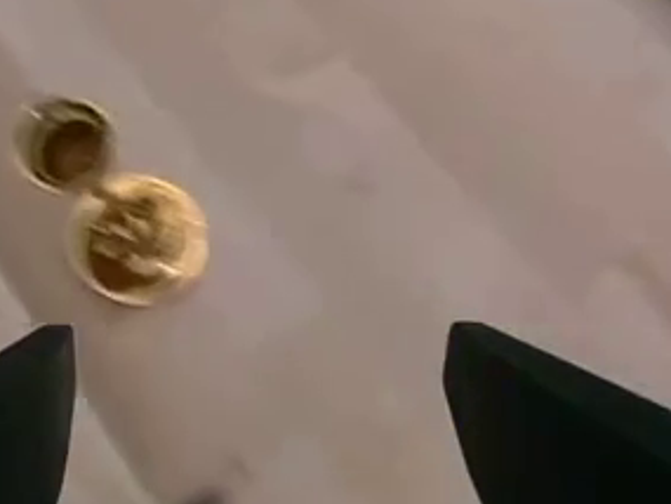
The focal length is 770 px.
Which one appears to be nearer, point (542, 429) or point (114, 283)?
point (542, 429)

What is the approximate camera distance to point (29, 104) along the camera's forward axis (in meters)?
0.390

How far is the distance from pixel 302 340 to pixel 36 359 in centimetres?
29.9

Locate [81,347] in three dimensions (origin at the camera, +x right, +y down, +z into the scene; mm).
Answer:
(-129, 49, 370)

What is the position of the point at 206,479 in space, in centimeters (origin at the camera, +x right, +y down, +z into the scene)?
(-6.4, 11.0, 36.5)

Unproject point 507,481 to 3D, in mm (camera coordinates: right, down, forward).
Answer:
(19, 27, 95)

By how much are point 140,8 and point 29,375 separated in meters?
0.367

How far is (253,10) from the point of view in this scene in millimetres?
414

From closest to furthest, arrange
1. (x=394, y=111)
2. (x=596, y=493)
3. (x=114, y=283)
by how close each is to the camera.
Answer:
(x=596, y=493), (x=114, y=283), (x=394, y=111)

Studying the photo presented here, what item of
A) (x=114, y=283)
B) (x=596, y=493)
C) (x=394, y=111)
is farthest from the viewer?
(x=394, y=111)

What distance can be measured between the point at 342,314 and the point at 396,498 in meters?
0.090

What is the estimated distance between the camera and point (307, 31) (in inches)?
16.34

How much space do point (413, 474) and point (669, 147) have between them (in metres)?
0.212

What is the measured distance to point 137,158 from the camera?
391 mm

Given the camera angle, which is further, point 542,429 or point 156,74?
point 156,74

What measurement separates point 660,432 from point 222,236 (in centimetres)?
32.3

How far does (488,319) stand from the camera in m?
0.396

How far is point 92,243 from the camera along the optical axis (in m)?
0.376

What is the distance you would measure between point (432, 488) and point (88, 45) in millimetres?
290

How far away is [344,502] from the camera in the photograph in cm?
37.1

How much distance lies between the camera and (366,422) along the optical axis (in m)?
0.379

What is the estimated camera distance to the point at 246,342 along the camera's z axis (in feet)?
1.246

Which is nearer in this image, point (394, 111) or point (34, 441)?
point (34, 441)
